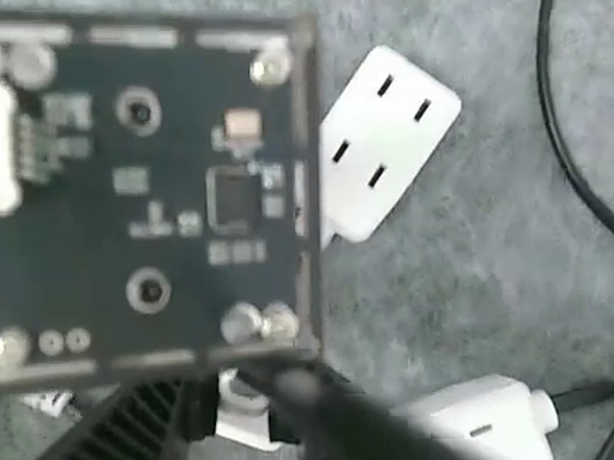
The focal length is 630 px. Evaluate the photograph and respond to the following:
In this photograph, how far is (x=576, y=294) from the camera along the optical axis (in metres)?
0.198

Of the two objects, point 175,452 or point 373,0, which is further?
point 373,0

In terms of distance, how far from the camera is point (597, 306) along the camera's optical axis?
0.197 metres

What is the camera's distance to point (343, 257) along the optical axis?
198 millimetres

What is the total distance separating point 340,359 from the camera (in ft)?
0.648

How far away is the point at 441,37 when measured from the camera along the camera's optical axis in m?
0.199

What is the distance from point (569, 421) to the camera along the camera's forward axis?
0.197 m

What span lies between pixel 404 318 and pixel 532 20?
0.323 feet

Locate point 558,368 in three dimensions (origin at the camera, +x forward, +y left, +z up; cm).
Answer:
(19.7, -7.7, -4.3)

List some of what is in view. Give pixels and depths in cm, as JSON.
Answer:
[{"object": "outlet", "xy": [386, 138], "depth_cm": 17.8}]

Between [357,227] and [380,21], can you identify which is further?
[380,21]

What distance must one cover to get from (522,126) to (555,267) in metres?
0.044

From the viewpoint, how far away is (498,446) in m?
0.179

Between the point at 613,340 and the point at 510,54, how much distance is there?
3.66 inches

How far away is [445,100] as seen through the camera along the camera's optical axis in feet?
0.587

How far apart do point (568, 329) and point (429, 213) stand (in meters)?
0.055

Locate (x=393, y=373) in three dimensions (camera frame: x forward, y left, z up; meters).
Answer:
(0.197, -0.027, -0.045)

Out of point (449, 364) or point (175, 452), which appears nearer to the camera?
point (175, 452)
